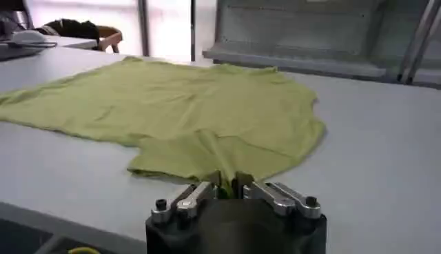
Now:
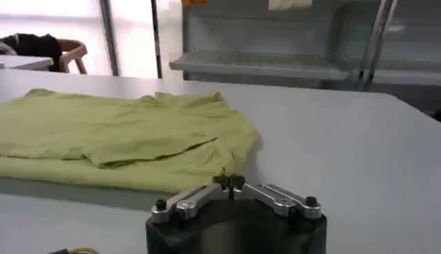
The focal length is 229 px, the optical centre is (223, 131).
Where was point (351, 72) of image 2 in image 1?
[389, 70]
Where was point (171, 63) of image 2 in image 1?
[204, 52]
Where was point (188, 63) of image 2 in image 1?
[221, 52]
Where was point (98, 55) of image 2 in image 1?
[132, 42]
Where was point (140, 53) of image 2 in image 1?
[172, 42]
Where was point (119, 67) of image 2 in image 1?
[151, 53]
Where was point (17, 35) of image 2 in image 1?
[62, 20]
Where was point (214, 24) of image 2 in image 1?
[248, 15]
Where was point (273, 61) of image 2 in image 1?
[307, 55]
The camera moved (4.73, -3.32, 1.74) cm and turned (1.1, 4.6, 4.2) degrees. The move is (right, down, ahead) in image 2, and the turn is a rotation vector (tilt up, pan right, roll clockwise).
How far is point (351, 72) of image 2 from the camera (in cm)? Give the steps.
In image 1: (389, 70)
Lens distortion: small
With the camera's turn undone = (389, 70) rotated by (-1.1, -4.6, -4.2) degrees = (357, 67)
Parallax in x = 357 - 351 = 6 px, too small to triangulate
Estimated depth ~ 109.7 cm
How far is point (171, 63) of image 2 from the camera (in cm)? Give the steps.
In image 1: (204, 52)
Lens distortion: small
With the camera's turn undone = (204, 52) rotated by (-1.1, -4.6, -4.2) degrees = (180, 58)
Parallax in x = 180 - 171 = 9 px, too small to triangulate
Estimated depth ~ 120.4 cm
